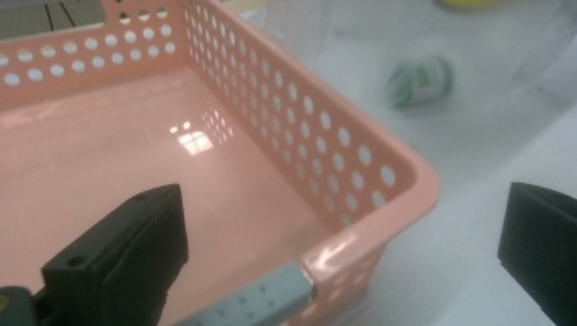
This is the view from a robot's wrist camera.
I want the depth gap: how far behind pixel (126, 284) is pixel (217, 20)?
[A] 4.1 inches
[B] 2.3 inches
[C] 13.4 inches
[D] 7.4 inches
=> D
dist pixel (217, 20) to pixel (483, 273)?
[A] 80.0 inches
[B] 39.2 inches
[C] 9.4 inches
[D] 19.2 inches
=> C
How far is pixel (401, 105) to pixel (126, 284)?
[A] 11.1 inches
[B] 23.3 inches
=> A
Depth check: which is nearer the camera, pixel (147, 220) or pixel (235, 31)?
[A] pixel (235, 31)
[B] pixel (147, 220)
=> B
So how far away from us is pixel (462, 222) in this picture?
[A] 5.9 inches
[B] 8.7 inches
=> B
